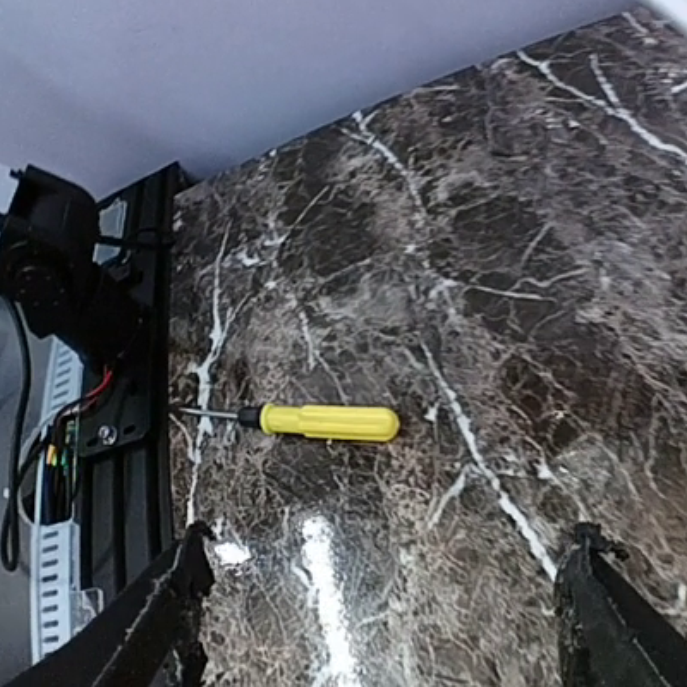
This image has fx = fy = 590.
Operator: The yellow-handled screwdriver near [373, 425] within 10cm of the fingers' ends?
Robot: no
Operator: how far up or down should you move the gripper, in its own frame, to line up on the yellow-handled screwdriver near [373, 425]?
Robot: 12.0cm down
